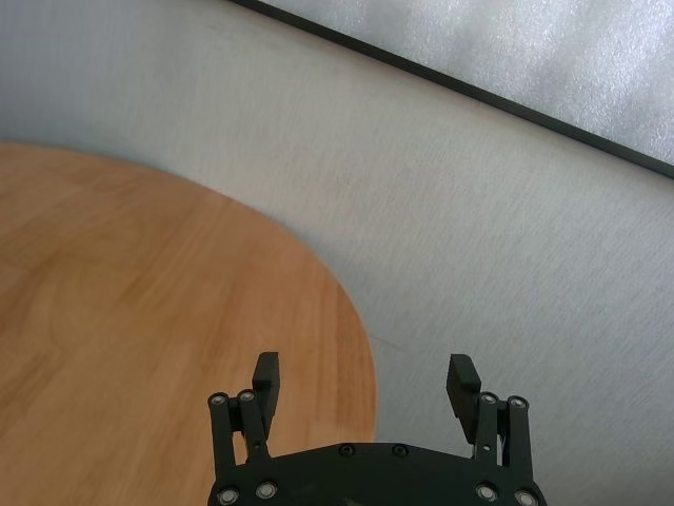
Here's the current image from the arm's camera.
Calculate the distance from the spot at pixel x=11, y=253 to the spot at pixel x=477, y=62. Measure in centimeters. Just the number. 48.1
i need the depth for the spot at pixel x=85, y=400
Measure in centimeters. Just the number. 26.8
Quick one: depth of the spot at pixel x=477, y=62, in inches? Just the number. 17.0
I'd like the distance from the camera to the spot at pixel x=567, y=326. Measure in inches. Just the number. 21.4
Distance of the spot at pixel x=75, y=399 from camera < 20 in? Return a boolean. True
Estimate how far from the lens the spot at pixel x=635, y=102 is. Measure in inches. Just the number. 16.2
